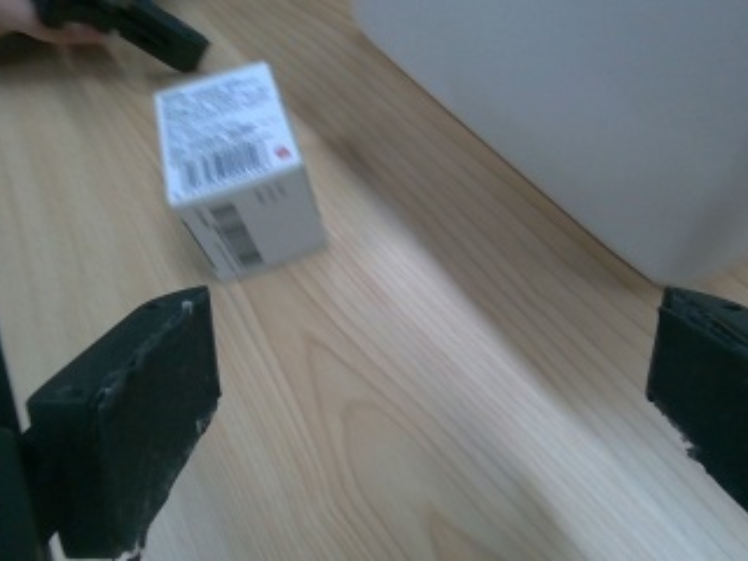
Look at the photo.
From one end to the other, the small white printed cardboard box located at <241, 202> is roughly 75 millimetres.
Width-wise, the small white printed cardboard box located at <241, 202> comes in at 45 millimetres.
